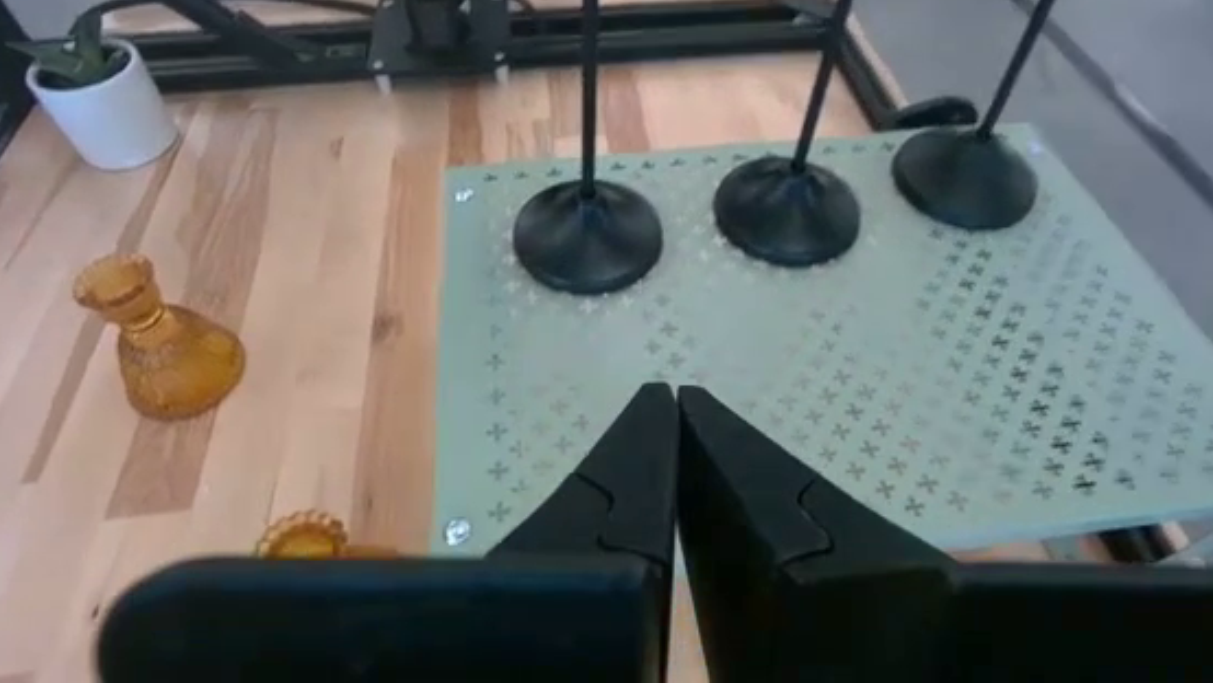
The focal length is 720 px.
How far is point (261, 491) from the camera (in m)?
0.395
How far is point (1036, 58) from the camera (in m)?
2.243
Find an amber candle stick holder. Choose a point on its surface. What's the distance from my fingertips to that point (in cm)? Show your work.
Where the fingertips would meet: at (676, 416), depth ≈ 10.9 cm
Amber candle stick holder: at (180, 353), depth ≈ 41.4 cm
Ahead = object depth − fingertip depth = 41.4 − 10.9 = 30.5 cm
Right of the fingertips ≈ -25.9 cm
Down from the fingertips ≈ 1.6 cm
Distance = √(ahead² + right² + down²) = √(30.5² + (-25.9)² + 1.6²) = 40.0 cm
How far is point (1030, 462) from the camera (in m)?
0.258
